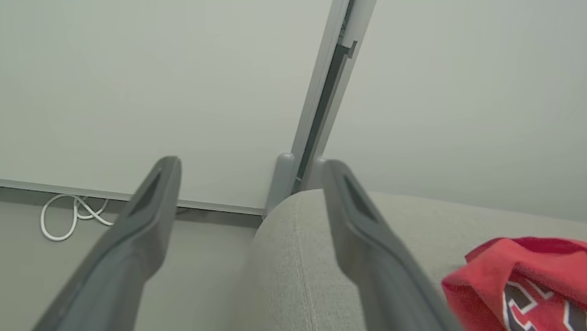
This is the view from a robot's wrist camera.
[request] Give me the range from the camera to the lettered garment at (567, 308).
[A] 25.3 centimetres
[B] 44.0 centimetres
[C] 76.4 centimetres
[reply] [A]
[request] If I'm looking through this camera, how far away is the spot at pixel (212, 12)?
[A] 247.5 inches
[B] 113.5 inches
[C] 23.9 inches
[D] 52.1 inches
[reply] [C]
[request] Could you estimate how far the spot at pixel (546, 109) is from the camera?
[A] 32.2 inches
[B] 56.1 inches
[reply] [A]
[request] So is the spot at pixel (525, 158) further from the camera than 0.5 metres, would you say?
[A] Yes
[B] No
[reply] [A]
